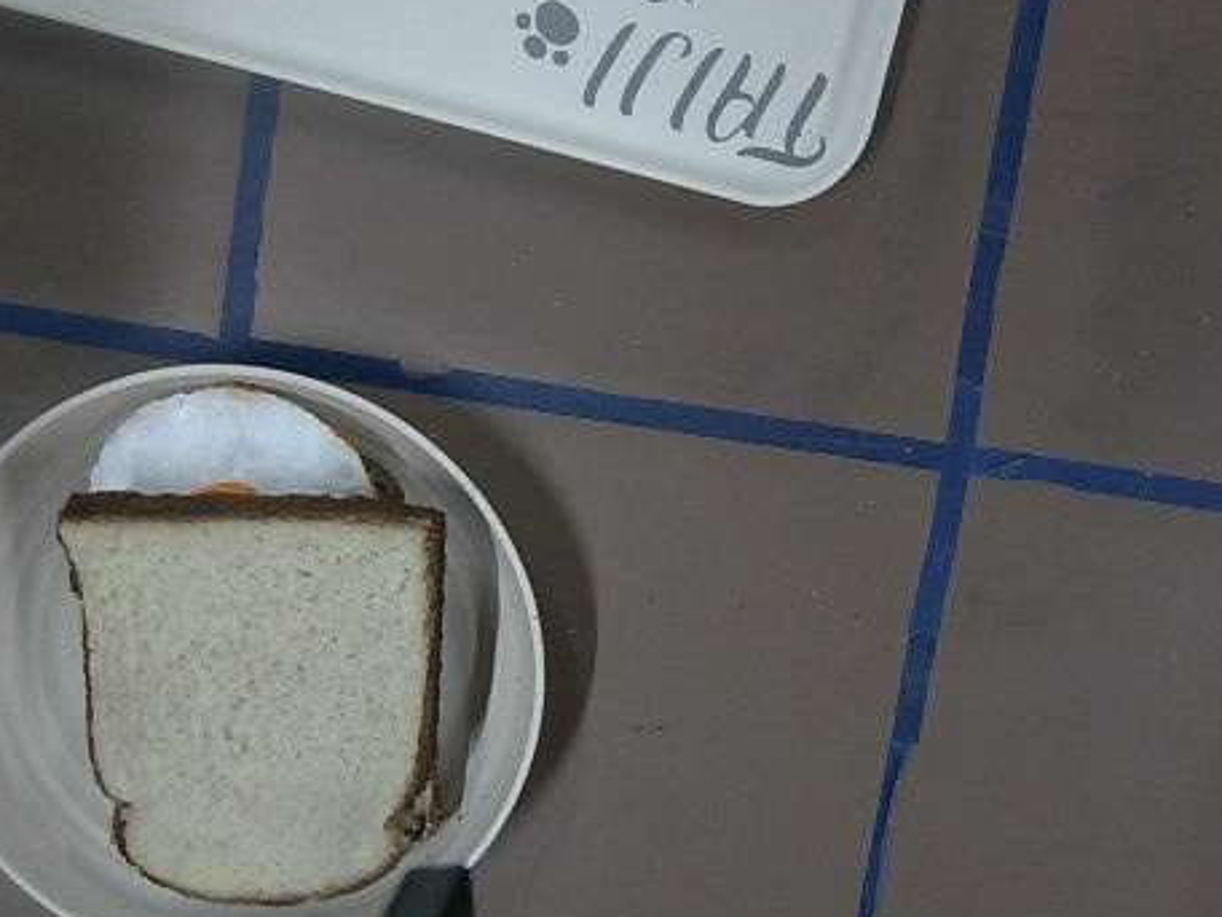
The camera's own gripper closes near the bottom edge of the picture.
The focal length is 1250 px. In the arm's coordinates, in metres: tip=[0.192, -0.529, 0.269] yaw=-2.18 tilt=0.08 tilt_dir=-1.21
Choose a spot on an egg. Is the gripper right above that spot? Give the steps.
Egg: at (226, 438)
Going straight down, the gripper lands at: (754, 570)
Error right in the image ~ -0.168 m
Error up in the image ~ 0.051 m
Image right, in the arm's axes = (cos(yaw), sin(yaw)) = (cos(-2.18), sin(-2.18)) = (-0.572, -0.820)
Image up, in the arm's axes = (-sin(yaw), cos(yaw)) = (0.820, -0.572)
Move = error right * image right + error up * image up = -0.168 * (-0.572, -0.820) + 0.051 * (0.820, -0.572) = (0.138, 0.109) m
New position = tip + move = (0.192, -0.529) + (0.138, 0.109) = (0.330, -0.420) m
Length of the move = sqrt(0.138**2 + 0.109**2) = 0.176 m
Lined up (within 0.02 m)? 0.176 >= 0.02, so no
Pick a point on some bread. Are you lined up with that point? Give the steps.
Bread: at (261, 631)
Going straight down, the gripper lands at: (754, 570)
Error right in the image ~ -0.154 m
Error up in the image ~ -0.009 m
Image right, in the arm's axes = (cos(yaw), sin(yaw)) = (cos(-2.18), sin(-2.18)) = (-0.572, -0.820)
Image up, in the arm's axes = (-sin(yaw), cos(yaw)) = (0.820, -0.572)
Move = error right * image right + error up * image up = -0.154 * (-0.572, -0.820) + (-0.009) * (0.820, -0.572) = (0.081, 0.131) m
New position = tip + move = (0.192, -0.529) + (0.081, 0.131) = (0.273, -0.398) m
Length of the move = sqrt(0.081**2 + 0.131**2) = 0.154 m
Lined up (within 0.02 m)? 0.154 >= 0.02, so no
